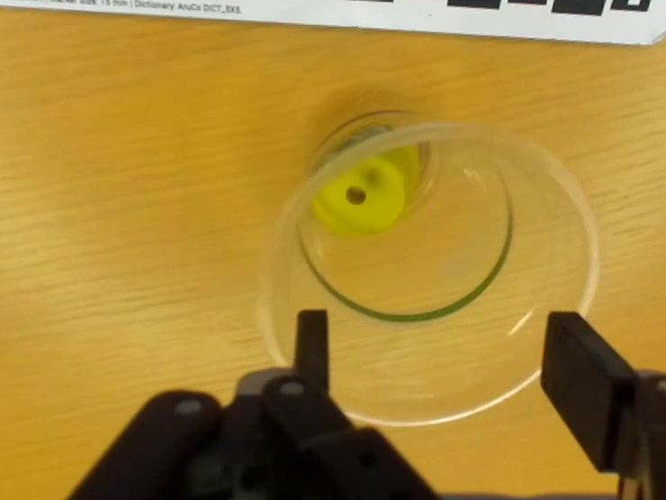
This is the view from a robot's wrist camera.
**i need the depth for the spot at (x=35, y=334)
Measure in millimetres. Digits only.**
300

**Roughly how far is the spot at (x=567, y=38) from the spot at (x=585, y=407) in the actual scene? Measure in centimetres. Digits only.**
16.4

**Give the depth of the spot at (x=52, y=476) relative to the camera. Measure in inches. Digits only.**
13.4

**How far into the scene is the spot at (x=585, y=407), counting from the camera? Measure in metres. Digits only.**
0.143

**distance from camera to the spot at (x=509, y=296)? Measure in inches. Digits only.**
12.6

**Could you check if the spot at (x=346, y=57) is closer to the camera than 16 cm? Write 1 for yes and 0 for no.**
0

